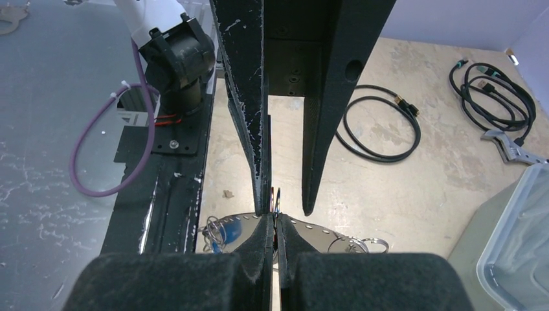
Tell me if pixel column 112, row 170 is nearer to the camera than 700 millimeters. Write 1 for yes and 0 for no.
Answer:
1
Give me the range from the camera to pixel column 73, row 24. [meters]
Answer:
Estimated at 0.535 meters.
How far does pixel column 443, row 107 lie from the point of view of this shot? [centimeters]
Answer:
Roughly 57.0 centimeters from the viewpoint.
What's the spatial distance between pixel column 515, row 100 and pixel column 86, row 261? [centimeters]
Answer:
That's roughly 84.3 centimeters.
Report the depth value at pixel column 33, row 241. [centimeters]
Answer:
33.7 centimeters.
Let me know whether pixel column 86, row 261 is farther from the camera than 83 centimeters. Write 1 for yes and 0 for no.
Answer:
0
